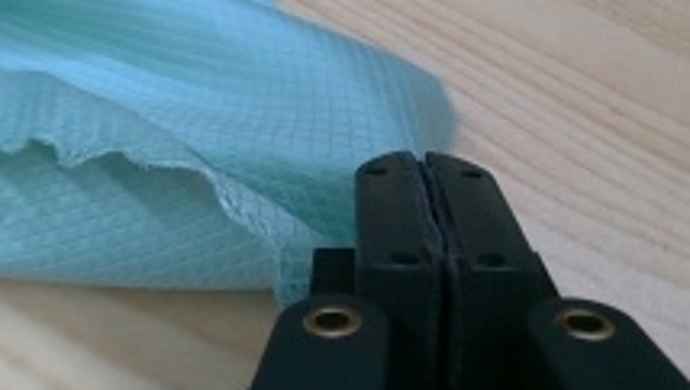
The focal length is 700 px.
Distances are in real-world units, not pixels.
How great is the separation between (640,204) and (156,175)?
0.338ft

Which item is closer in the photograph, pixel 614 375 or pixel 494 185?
pixel 614 375

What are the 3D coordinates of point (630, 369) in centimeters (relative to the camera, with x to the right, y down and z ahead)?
(2.7, 1.6, 6.5)

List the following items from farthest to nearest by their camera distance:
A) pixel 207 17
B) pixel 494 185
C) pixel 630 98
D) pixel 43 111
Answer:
pixel 630 98 → pixel 207 17 → pixel 43 111 → pixel 494 185

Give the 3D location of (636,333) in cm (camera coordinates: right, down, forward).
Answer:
(3.0, 1.4, 7.1)

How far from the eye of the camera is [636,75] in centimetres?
17.1

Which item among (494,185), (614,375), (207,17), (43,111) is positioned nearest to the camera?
(614,375)

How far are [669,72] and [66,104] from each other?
0.139 metres

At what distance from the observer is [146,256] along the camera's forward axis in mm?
118

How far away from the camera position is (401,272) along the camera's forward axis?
0.078 m

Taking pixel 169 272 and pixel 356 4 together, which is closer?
pixel 169 272

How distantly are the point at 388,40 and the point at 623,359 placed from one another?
0.390 feet

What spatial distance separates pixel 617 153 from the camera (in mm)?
159

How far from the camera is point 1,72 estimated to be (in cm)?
12.8

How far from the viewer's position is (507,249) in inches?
3.23

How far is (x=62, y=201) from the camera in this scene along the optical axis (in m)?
0.119

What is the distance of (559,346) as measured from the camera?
6.9 centimetres

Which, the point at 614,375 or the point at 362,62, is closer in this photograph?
the point at 614,375

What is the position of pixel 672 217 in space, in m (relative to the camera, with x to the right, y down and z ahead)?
(0.072, 0.005, 0.152)

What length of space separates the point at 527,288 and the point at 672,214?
0.091 meters

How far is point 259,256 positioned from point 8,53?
0.261ft

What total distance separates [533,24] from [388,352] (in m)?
0.130

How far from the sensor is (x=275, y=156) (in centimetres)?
12.5
